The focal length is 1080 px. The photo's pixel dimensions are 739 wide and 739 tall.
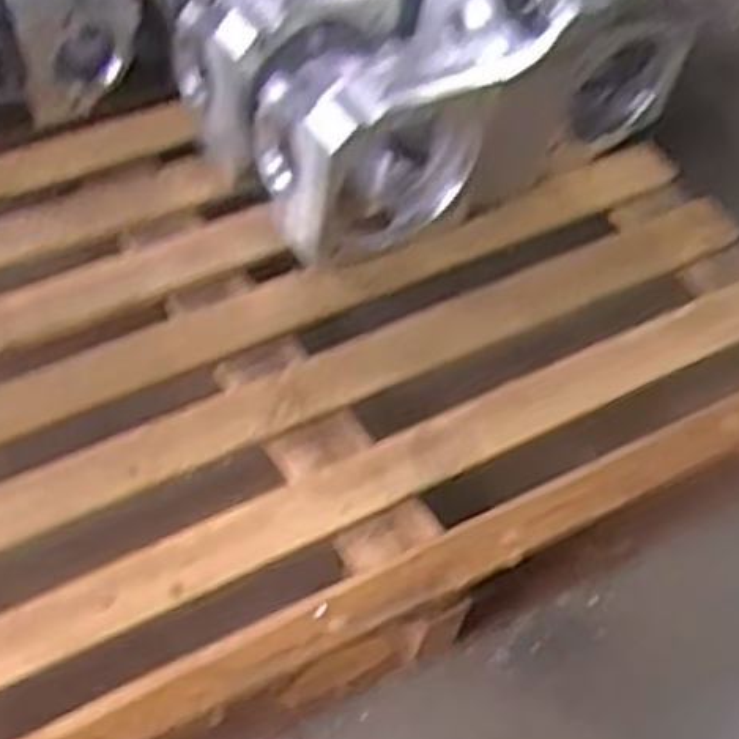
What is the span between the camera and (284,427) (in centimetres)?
103.2

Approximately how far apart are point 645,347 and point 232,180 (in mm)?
471

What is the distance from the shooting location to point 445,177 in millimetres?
1199

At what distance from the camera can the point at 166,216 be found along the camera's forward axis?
4.000ft

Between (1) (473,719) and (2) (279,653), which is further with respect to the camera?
(1) (473,719)

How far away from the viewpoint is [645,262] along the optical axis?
3.982 ft

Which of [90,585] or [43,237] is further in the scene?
[43,237]

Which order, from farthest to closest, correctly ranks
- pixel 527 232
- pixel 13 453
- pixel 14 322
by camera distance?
pixel 527 232, pixel 14 322, pixel 13 453

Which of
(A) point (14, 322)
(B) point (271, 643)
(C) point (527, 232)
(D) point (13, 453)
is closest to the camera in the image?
(B) point (271, 643)

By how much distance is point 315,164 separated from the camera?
1.033 m

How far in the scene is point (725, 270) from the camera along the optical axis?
1.216 metres

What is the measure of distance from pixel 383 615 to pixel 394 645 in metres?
0.143

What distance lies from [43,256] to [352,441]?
393mm

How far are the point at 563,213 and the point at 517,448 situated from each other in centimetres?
32.5

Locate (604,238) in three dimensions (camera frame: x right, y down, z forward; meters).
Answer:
(0.250, -0.137, 1.236)

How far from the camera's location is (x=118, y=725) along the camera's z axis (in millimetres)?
805

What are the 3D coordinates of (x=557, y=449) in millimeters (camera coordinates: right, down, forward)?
(175, 77, 1042)

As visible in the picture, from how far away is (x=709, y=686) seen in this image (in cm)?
104.9

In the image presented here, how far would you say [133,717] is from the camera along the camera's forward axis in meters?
0.808

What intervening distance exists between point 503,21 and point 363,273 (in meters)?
0.263

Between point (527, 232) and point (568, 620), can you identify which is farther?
point (527, 232)

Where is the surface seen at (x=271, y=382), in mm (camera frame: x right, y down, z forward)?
(-95, 13, 1051)

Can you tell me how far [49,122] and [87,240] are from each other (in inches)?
6.42
